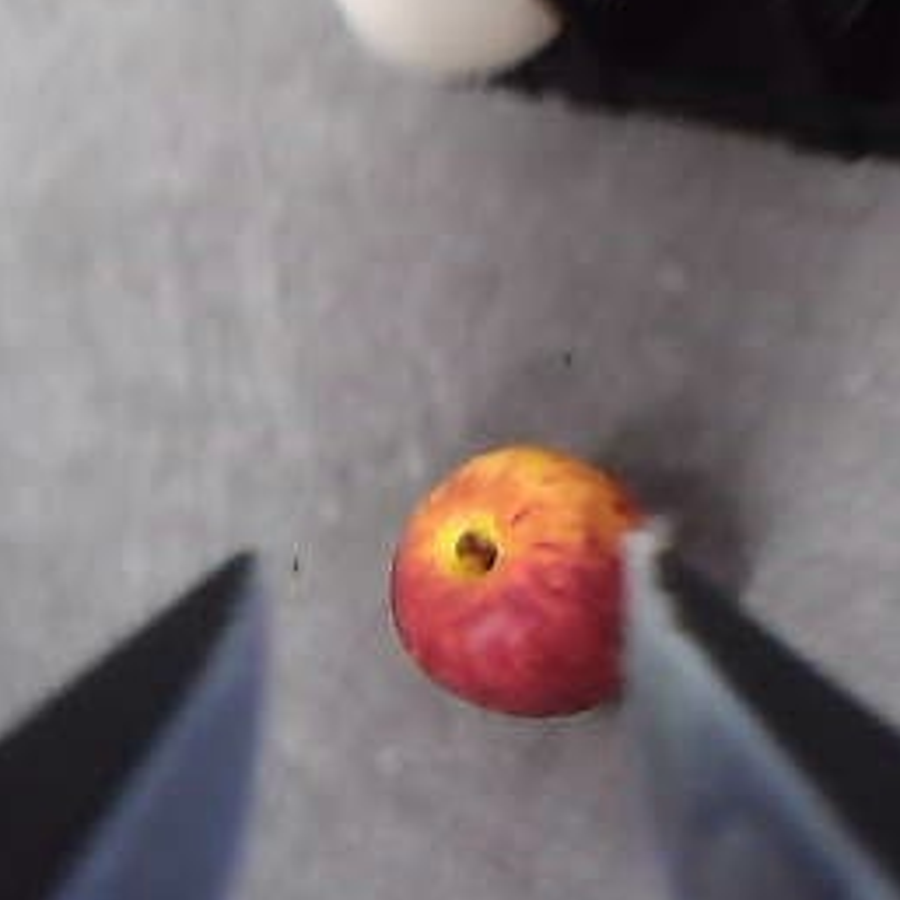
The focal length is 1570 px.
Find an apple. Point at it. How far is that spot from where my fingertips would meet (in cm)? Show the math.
Where the fingertips would meet: pixel (457, 590), depth ≈ 13.4 cm
Apple: pixel (513, 551), depth ≈ 42.6 cm
Ahead = object depth − fingertip depth = 42.6 − 13.4 = 29.2 cm
Right of the fingertips ≈ 1.5 cm
Down from the fingertips ≈ 4.6 cm
Total distance = √(ahead² + right² + down²) = √(29.2² + 1.5² + 4.6²) = 29.6 cm
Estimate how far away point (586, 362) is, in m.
0.523
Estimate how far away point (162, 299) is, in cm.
66.2
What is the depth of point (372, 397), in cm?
57.1
